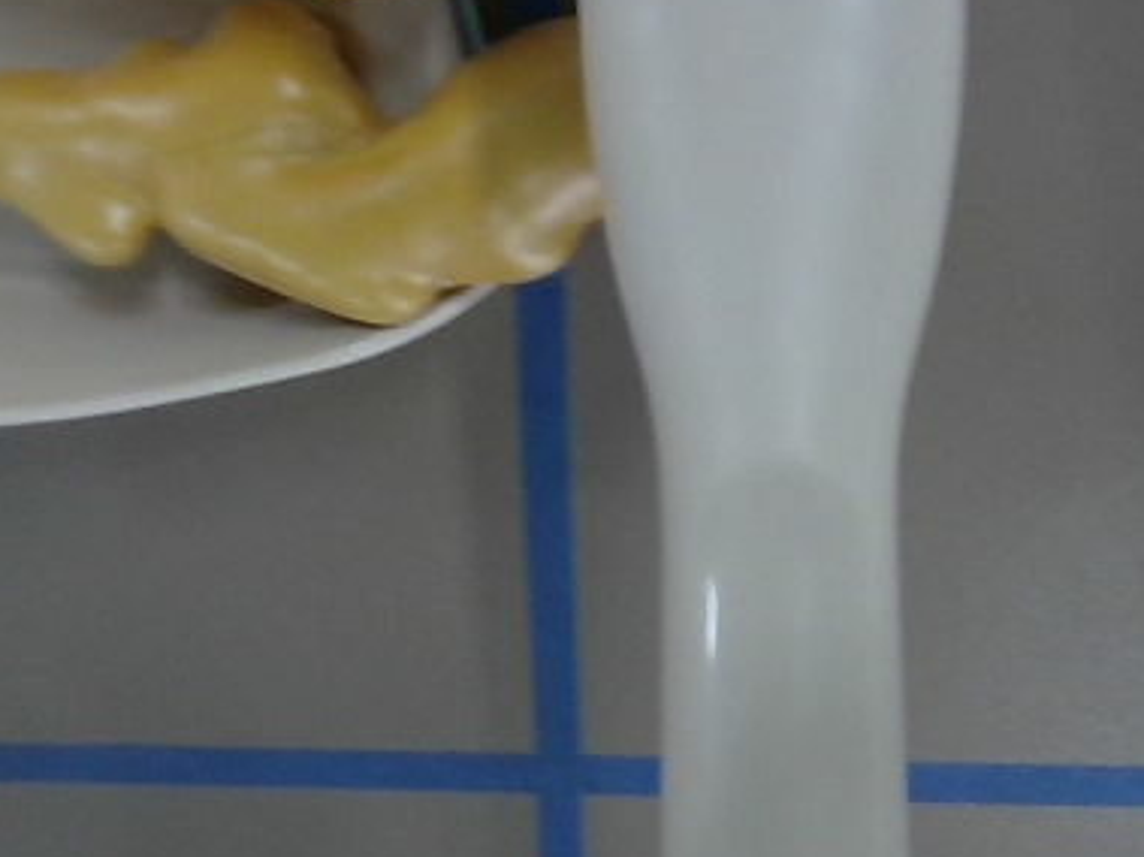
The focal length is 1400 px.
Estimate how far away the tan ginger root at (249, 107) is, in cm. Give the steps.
Real size ≈ 4.6 cm
Endpoints: (237, 271), (257, 0)
Size in pixels = √((257 − 237)² + (271 − 0)²) = 272 px
Depth = focal length × real size ÷ size in pixels = 1400 × 4.6 ÷ 272 = 23.7 cm
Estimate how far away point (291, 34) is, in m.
0.23
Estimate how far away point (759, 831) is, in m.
0.14
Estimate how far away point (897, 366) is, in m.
0.14
